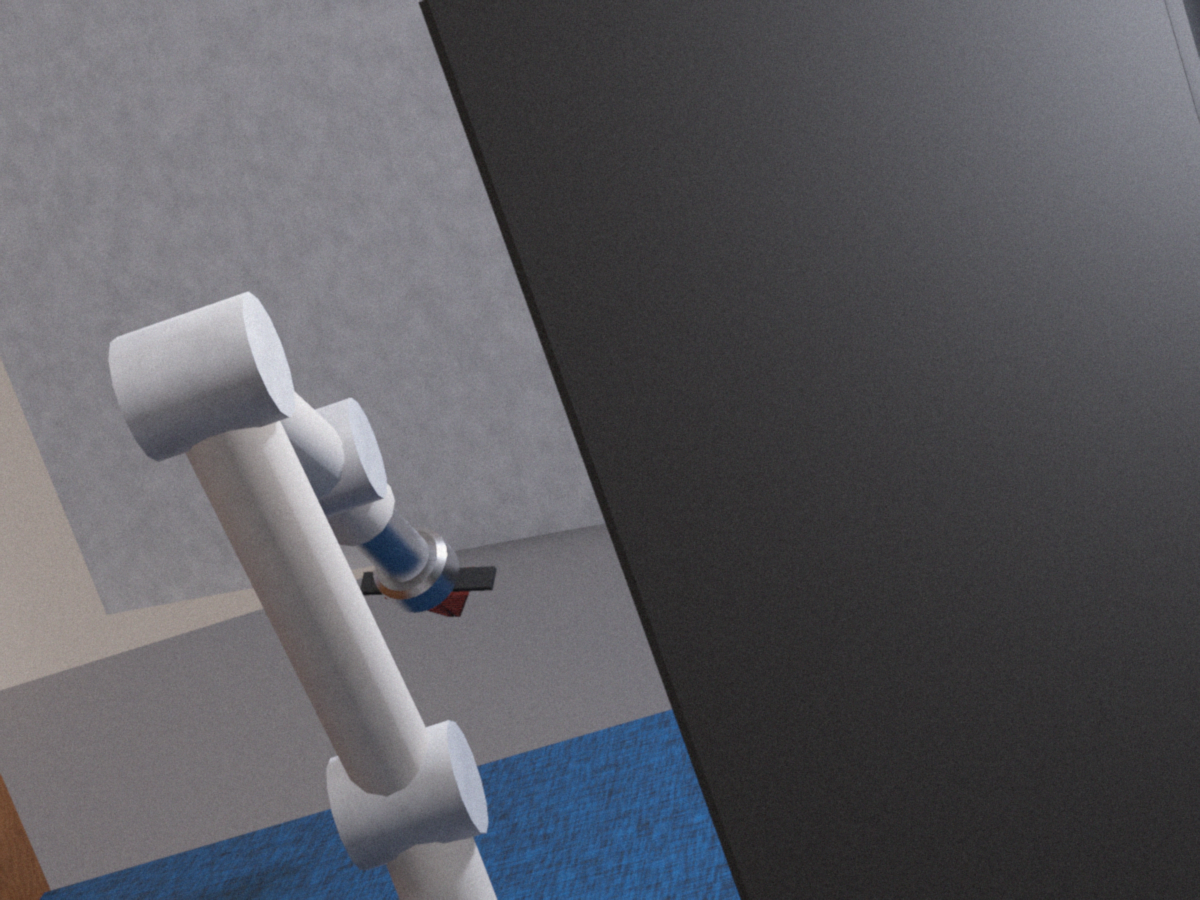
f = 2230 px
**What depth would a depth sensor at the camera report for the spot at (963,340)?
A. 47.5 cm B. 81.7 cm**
B

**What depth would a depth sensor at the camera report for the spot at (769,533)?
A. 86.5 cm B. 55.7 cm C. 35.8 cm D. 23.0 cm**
A

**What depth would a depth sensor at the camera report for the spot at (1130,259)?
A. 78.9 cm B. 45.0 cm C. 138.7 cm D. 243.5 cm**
A

